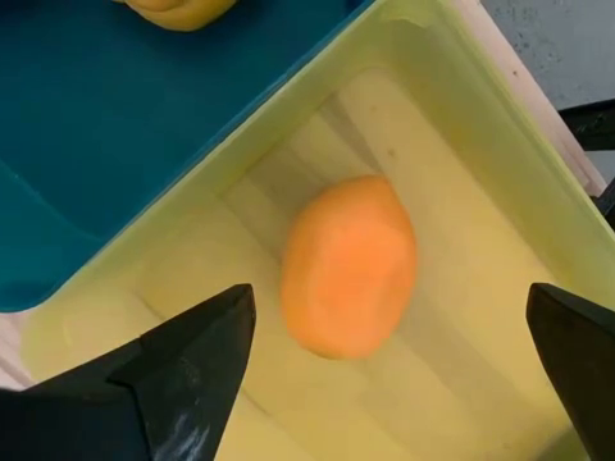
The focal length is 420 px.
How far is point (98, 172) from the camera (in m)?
0.19
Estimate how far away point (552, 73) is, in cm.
105.4
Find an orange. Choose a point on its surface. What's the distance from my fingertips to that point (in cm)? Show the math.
Where the fingertips would meet: at (395, 306), depth ≈ 10.9 cm
Orange: at (349, 266), depth ≈ 15.0 cm
Forward = object depth − fingertip depth = 15.0 − 10.9 = 4.1 cm
Right of the fingertips ≈ -1.3 cm
Down from the fingertips ≈ -0.7 cm
Total distance = √(forward² + right² + down²) = √(4.1² + (-1.3)² + (-0.7)²) = 4.4 cm
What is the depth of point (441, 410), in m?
0.24
